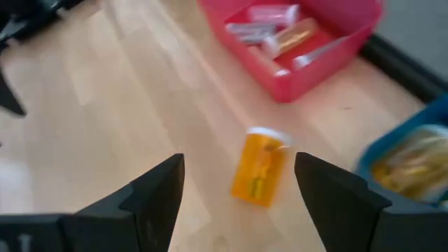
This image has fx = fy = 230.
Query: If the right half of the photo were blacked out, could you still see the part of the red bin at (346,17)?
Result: no
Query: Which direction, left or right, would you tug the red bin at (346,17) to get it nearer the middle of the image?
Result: left
